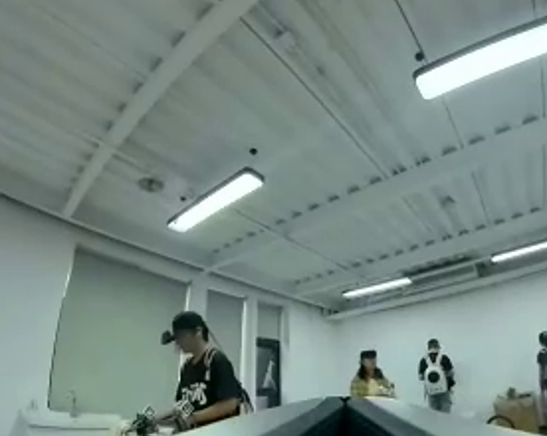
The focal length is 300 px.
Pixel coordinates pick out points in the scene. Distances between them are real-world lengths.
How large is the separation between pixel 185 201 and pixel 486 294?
4477 millimetres

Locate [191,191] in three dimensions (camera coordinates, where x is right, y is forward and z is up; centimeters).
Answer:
(-64.6, 240.0, 21.2)

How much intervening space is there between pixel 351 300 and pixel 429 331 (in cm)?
154.4

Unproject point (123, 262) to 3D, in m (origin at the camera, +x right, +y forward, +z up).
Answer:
(-1.769, 3.463, -0.490)

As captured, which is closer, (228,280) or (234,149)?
(234,149)

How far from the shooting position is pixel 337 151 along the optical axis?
2285 mm

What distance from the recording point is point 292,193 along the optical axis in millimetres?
2817

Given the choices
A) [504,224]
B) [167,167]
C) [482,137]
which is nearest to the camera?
[482,137]

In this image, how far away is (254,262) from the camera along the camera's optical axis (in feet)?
14.051

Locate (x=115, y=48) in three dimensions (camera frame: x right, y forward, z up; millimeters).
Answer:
(-949, 1628, 984)

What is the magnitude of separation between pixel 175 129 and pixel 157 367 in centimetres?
267.8

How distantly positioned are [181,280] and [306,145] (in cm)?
257.7

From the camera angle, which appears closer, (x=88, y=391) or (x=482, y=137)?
(x=482, y=137)

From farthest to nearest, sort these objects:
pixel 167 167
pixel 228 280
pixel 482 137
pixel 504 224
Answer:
pixel 228 280
pixel 504 224
pixel 167 167
pixel 482 137

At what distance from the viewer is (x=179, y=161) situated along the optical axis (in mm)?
2489

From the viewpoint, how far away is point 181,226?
2.771 metres

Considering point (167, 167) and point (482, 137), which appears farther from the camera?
point (167, 167)

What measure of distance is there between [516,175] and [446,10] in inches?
73.70

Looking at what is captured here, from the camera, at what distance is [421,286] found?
4387 mm

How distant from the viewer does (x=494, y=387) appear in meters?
3.210

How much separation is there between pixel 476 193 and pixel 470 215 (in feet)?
1.493

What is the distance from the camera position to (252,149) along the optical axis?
233.9 cm

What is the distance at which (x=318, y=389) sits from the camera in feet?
16.075
